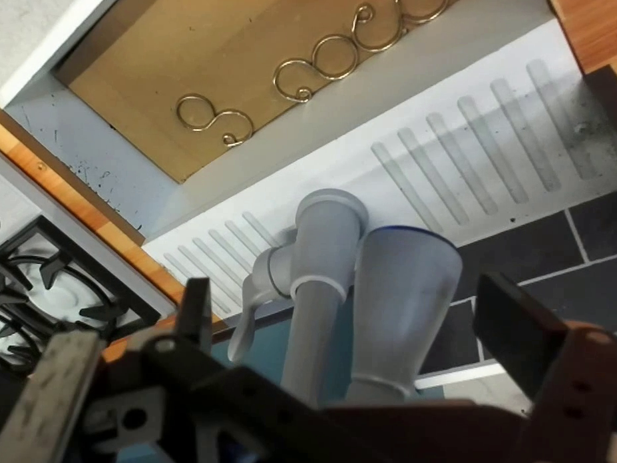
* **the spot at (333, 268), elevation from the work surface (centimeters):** 6
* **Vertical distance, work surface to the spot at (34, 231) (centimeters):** 3
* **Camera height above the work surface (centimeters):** 28
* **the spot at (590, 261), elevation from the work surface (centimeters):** 5
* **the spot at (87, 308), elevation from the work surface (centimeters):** 3
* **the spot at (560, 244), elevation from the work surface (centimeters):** 3
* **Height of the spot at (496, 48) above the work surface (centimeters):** 0
